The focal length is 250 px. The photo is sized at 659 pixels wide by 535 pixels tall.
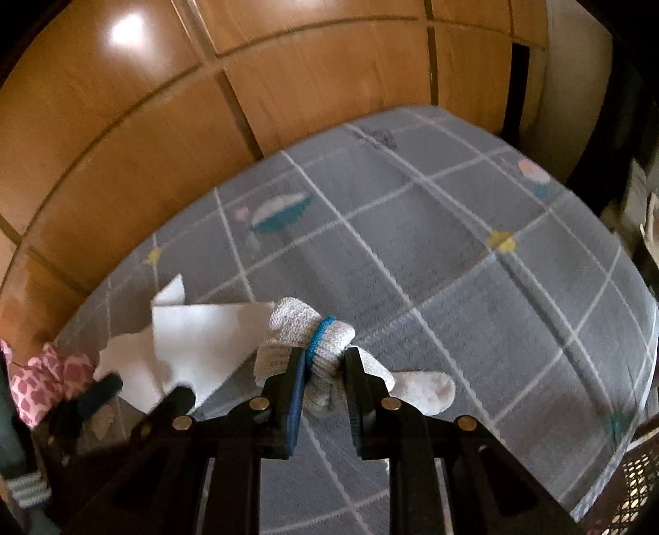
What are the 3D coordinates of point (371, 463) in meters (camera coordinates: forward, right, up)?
(0.134, 0.031, -0.114)

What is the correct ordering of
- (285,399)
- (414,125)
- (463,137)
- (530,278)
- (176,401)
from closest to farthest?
(285,399)
(176,401)
(530,278)
(463,137)
(414,125)

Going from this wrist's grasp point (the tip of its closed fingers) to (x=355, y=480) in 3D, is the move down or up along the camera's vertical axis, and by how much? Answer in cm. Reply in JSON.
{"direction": "down", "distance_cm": 9.0}

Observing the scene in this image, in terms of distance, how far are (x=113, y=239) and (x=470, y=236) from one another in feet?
1.536

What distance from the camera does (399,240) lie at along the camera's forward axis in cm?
21.1

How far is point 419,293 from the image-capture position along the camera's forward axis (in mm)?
184

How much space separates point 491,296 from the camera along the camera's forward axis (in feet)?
0.549

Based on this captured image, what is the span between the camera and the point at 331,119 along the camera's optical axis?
347 mm

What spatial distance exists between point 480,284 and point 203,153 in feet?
1.201

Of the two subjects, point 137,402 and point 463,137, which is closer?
point 137,402

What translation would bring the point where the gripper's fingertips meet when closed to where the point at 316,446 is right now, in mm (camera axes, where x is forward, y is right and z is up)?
(17, -6, -70)

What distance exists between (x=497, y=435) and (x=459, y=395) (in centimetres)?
4.4

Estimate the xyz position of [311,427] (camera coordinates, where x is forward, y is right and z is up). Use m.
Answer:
(0.153, -0.008, -0.095)

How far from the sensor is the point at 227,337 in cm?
18.1

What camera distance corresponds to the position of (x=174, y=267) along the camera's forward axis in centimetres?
25.6

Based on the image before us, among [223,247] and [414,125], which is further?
[414,125]

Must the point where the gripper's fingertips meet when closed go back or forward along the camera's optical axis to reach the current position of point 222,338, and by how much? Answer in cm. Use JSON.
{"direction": "forward", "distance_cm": 5.0}

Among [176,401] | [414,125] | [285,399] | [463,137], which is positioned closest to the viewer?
[285,399]

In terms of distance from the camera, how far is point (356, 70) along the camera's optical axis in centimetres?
28.8

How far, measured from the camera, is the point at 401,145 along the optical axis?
276mm

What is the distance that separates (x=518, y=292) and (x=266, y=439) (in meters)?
0.205

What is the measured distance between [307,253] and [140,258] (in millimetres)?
243

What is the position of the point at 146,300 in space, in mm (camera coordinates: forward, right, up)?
(244, -207, -15)

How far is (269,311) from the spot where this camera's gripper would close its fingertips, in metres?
0.083

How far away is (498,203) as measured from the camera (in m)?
0.206

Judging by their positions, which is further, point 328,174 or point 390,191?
point 328,174

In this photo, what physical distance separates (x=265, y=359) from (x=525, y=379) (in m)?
0.180
